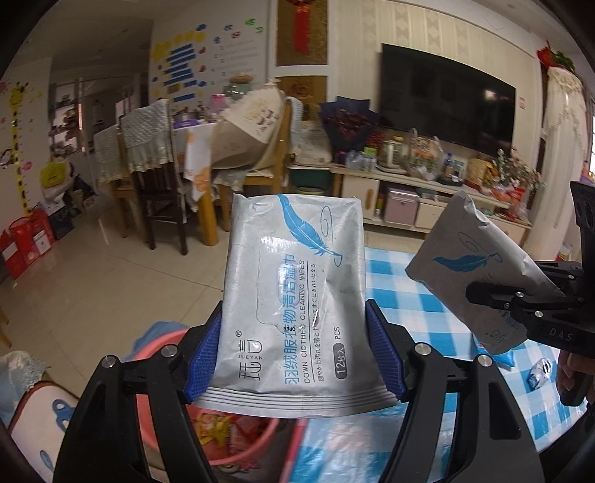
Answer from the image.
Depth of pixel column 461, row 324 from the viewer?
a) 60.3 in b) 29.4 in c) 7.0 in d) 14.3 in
d

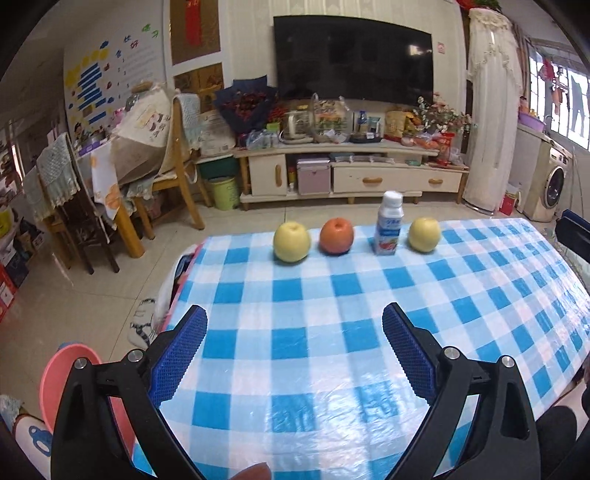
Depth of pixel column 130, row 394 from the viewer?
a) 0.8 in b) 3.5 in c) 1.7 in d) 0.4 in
c

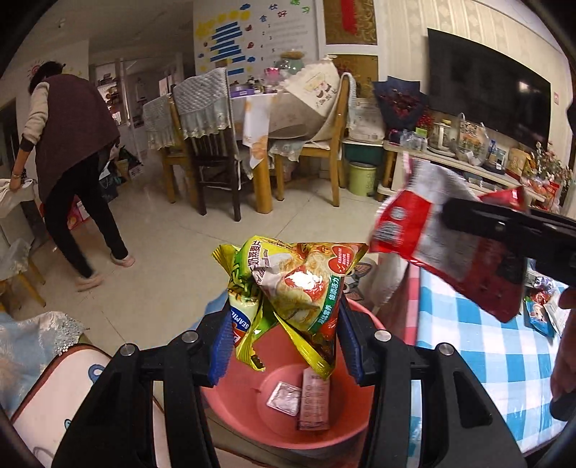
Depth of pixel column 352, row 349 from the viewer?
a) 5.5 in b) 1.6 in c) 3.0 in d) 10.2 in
c

